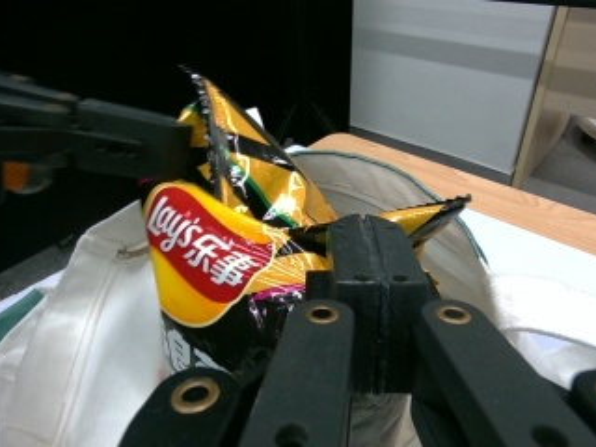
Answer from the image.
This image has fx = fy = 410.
Query: Tell me the distance from the viewpoint to the bag located at <203, 252>. I need it in inches.
Result: Roughly 5.3 inches.
Query: Compute the depth of the point at <565, 194> in camera coordinates. I need it in inches.
Result: Roughly 54.2 inches.
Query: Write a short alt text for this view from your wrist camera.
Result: A black robot gripper reaches toward a shiny Lay's packet at a pale fabric bag on a table.
Query: Guess how far the point at <436, 317> is from the lens. I need it in inches.
Result: Roughly 2.8 inches.
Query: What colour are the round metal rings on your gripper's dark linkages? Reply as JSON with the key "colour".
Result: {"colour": "brass"}
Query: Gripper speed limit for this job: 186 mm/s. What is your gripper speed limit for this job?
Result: 186 mm/s
Query: How far into the scene is the point at <563, 187>, counting from the camera (inches)?
Result: Roughly 55.5 inches.
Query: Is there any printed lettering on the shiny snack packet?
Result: Yes, there is.
